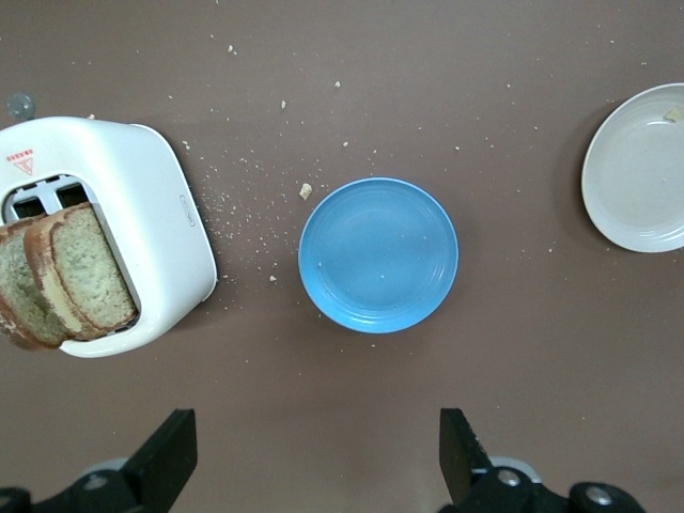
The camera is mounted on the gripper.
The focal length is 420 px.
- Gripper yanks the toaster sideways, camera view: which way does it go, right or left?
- right
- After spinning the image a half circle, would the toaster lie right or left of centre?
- right
